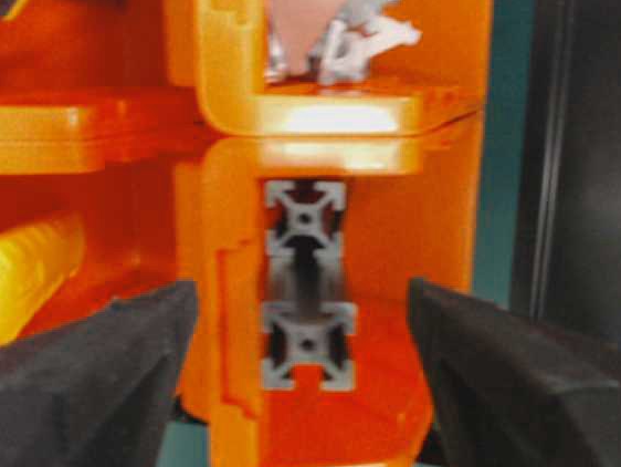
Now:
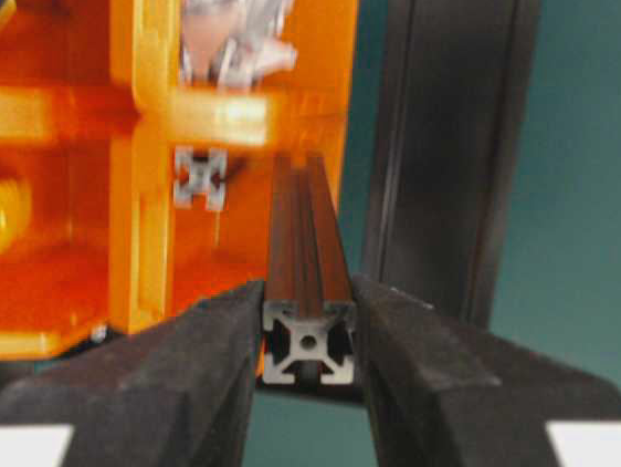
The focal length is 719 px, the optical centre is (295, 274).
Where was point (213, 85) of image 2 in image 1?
[314, 83]
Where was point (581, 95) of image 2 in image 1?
out of view
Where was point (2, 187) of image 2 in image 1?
[38, 230]
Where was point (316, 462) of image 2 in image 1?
out of view
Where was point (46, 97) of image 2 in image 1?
[87, 111]
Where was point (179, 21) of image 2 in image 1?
[264, 0]
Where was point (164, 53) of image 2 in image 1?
[243, 45]
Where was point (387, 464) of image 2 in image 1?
on the gripper
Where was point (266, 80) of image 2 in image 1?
[376, 71]
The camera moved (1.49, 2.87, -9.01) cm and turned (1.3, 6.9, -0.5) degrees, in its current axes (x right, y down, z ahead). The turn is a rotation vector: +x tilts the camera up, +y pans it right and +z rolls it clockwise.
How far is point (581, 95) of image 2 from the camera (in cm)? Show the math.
In image 1: out of view, so can't triangulate
Estimated depth ≈ 41.9 cm
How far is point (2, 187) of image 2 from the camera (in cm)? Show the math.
In image 1: (38, 230)
Lens distortion: small
With the camera's turn undone = (38, 230) rotated by (-1.3, -6.9, 0.5) degrees = (-64, 242)
Parallax in x = -64 − 2 = -66 px
Pixels from centre = -64 − 295 = -359 px
Depth = (focal length × move right − pixels from centre × move ahead) ÷ parallax = (719 × 1.49 − (-359) × (-9.01)) ÷ (-66) = (1071.31 − 3234.59) ÷ (-66) = -2163.28 ÷ (-66) = 32.8 cm
